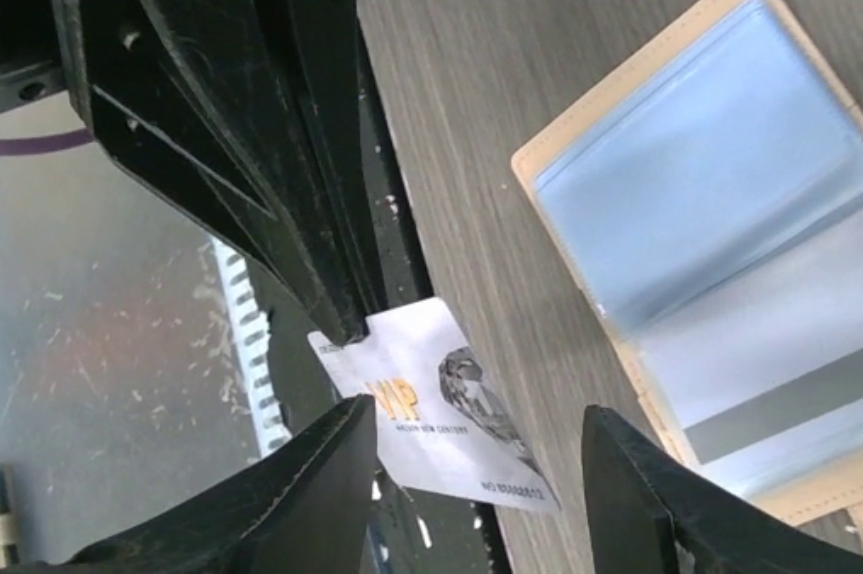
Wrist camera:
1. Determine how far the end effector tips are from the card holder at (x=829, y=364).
12.3 centimeters.
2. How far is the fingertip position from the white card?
3.8 centimeters.
